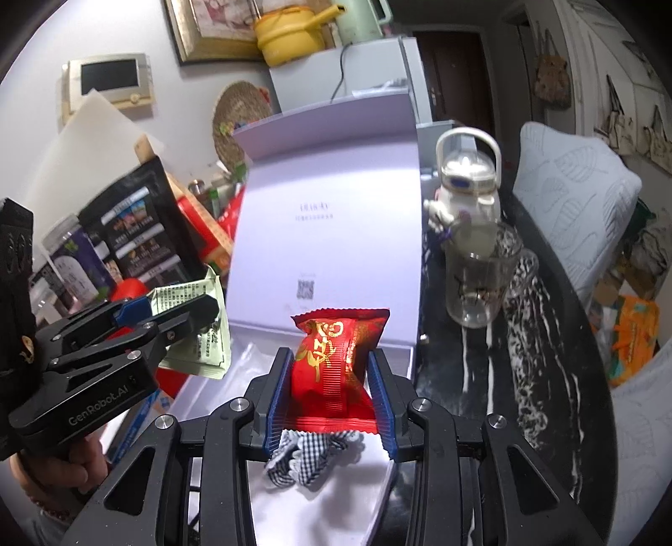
Measured from the camera, the counter at (542, 335) is 0.234 m away.
Measured from the camera, the spot at pixel (184, 136) is 0.498 m away.
Measured from the camera, the spot at pixel (434, 243) is 0.420 m away.
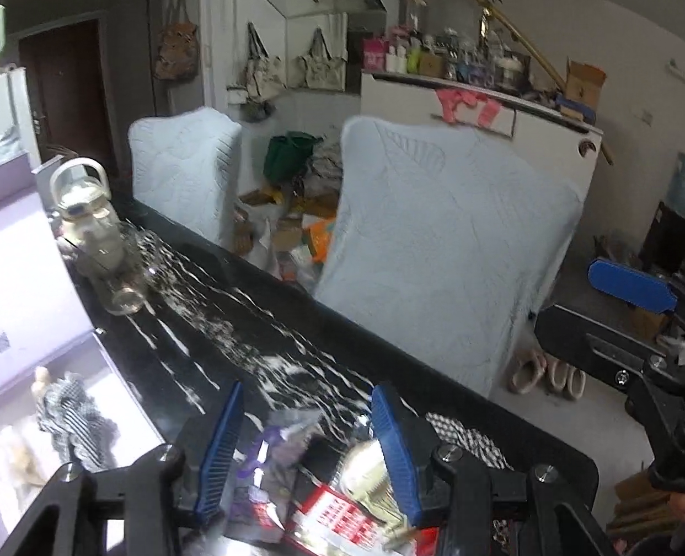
Measured from the camera, the cream robot-shaped jug at (89, 220) is 0.395 m away.
Measured from the camera, the cream plush at (364, 474) is 0.253 m away.
Measured from the camera, the checkered soft toy at (72, 413) is 0.210 m away.
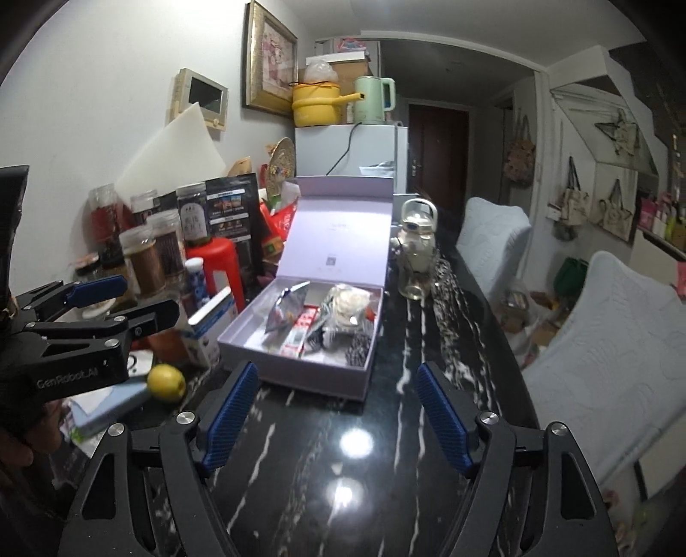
Measured from the camera, the silver-purple pouch at (284, 315) is 0.421 m away.
Measured from the camera, the black bag at (231, 210) is 0.514 m away.
Measured from the camera, the red packet at (297, 332) is 0.440 m away.
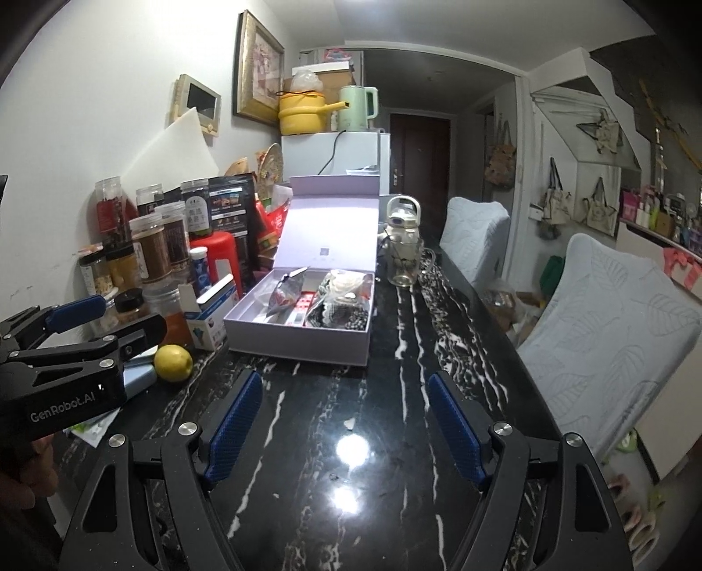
Measured from the camera, the open lilac box at (299, 341) is 0.378 m away.
Measured from the camera, the lemon at (173, 363) is 0.311 m away.
Measured from the camera, the spot at pixel (434, 522) is 0.172 m away.
